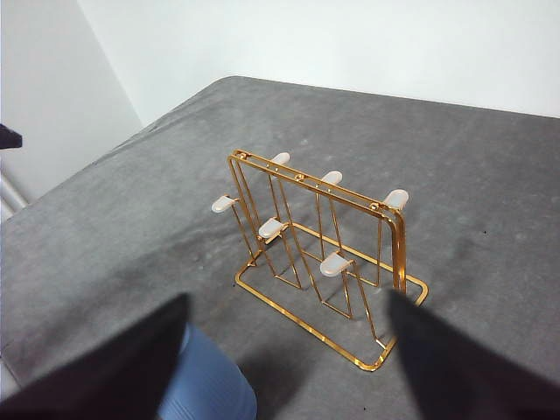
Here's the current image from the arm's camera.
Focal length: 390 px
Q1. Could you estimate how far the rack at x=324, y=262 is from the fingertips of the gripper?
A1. Roughly 22 centimeters.

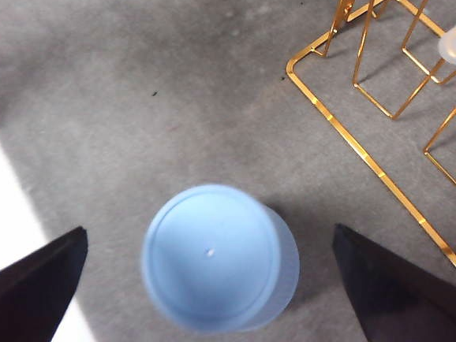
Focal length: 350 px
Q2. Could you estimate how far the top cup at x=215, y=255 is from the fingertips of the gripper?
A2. Roughly 6 centimeters.

